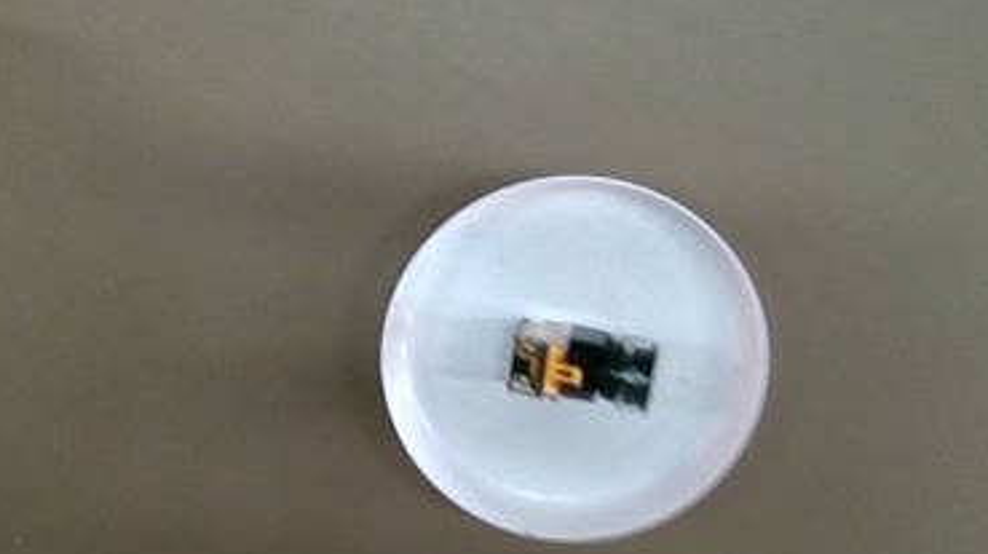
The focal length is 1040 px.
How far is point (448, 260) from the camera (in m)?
0.51
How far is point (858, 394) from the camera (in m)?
0.51
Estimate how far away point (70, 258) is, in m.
0.53
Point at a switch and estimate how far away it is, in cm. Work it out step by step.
Location: (579, 370)
Edge pixels: (513, 355), (651, 375)
Apparent size = √((651 - 513)² + (375 - 355)²) = 139 px
Real size ≈ 6.4 cm
Depth = focal length × real size / apparent size = 1040 × 6.4 / 139 = 47.9 cm
